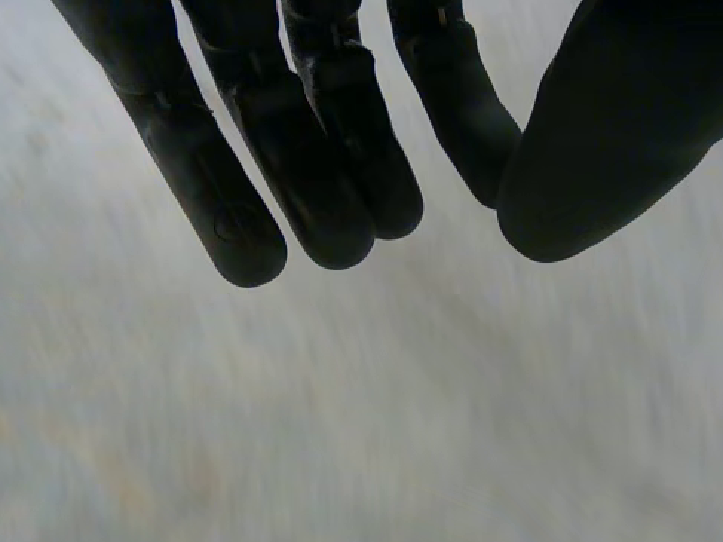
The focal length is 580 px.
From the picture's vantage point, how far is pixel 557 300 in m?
0.579

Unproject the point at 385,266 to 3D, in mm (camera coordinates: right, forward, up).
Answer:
(24, 578, 4)

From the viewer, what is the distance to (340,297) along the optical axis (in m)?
0.565

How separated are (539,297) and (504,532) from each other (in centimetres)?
22.4

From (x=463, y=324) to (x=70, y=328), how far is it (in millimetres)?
361

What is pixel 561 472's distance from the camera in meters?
0.528

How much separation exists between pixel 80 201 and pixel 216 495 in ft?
0.999

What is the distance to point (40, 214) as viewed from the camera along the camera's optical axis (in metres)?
0.571

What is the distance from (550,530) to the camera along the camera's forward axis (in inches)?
20.18

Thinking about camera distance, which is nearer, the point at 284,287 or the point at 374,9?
the point at 284,287

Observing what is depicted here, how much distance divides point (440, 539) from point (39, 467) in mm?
346

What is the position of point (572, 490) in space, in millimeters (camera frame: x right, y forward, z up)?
(195, 524, -204)

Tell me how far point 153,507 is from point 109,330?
160mm

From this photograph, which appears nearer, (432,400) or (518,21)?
(432,400)

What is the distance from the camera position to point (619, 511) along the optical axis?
52.1cm

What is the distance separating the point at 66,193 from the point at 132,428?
235 mm

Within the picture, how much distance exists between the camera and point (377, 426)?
531mm

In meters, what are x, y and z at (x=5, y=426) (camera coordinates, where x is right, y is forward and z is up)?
(-0.301, 0.513, -0.132)

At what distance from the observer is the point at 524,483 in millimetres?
524

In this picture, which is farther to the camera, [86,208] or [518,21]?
[518,21]

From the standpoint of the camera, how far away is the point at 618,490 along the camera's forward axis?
0.526 meters
